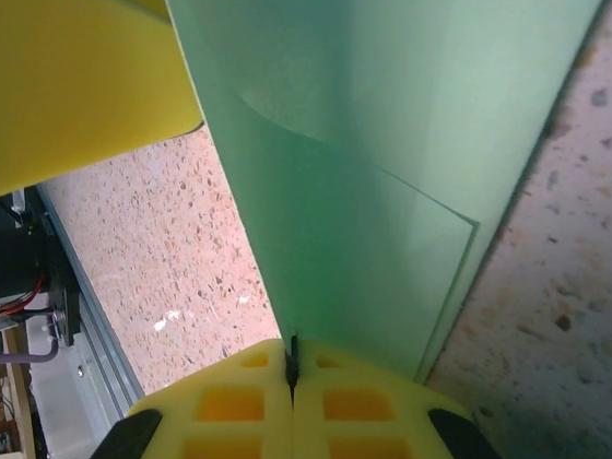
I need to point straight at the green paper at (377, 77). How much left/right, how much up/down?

1.6 cm to the right and 5.8 cm up

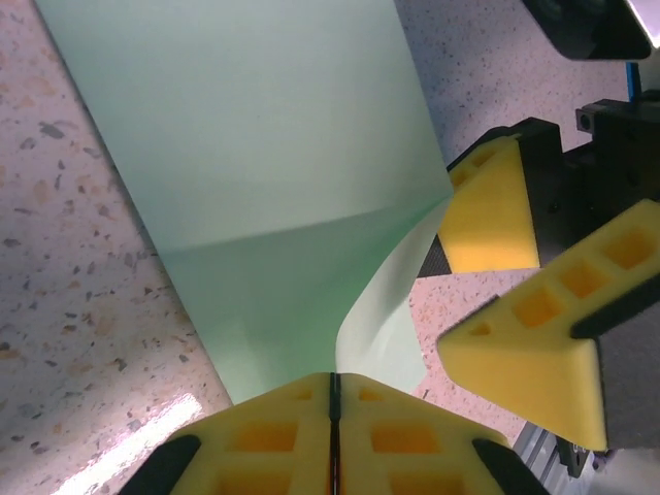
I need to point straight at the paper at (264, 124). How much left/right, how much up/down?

2.2 cm to the left and 5.0 cm up

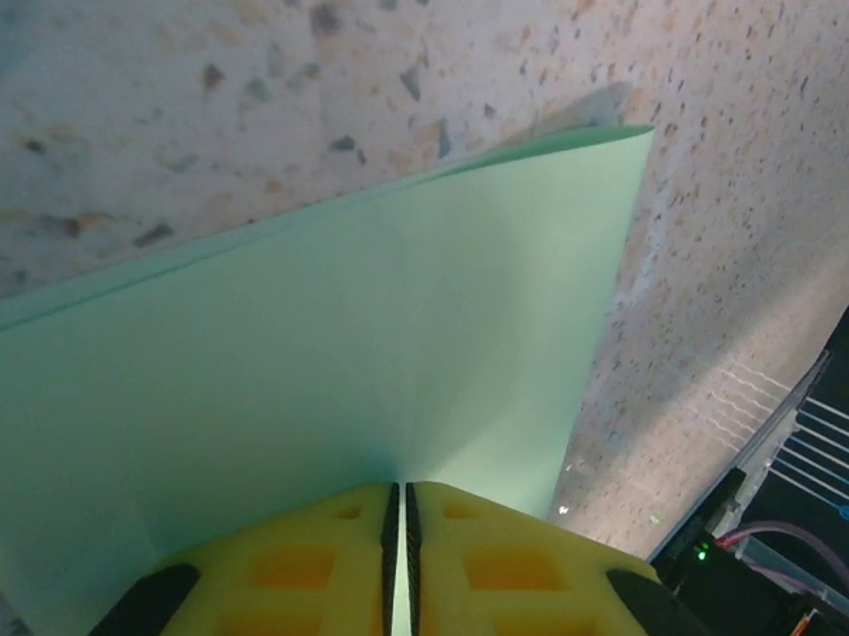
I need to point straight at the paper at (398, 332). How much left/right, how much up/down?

0.1 cm to the left and 3.6 cm up

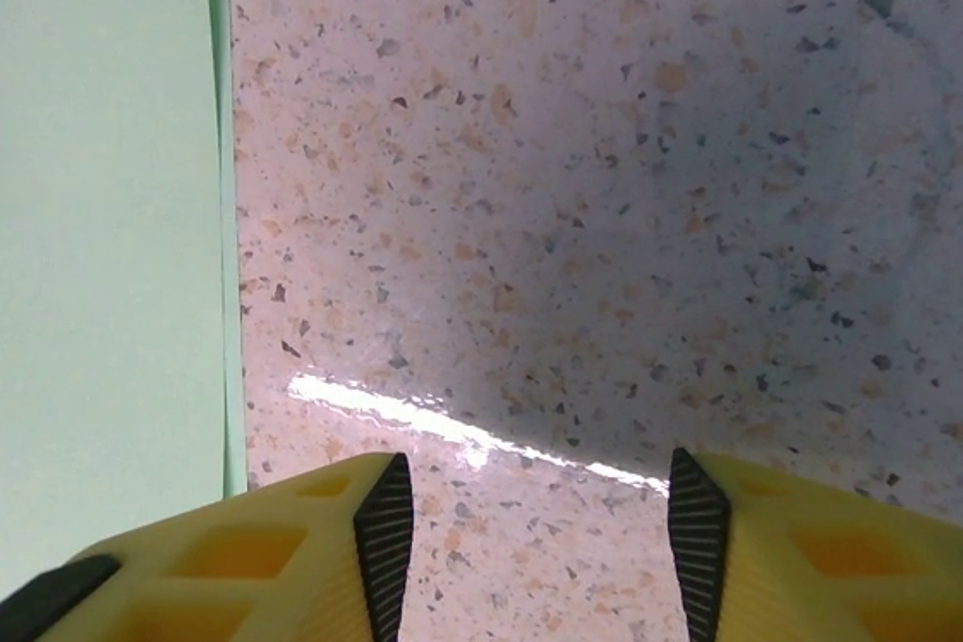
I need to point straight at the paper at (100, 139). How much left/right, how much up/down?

7.9 cm to the left and 3.5 cm up

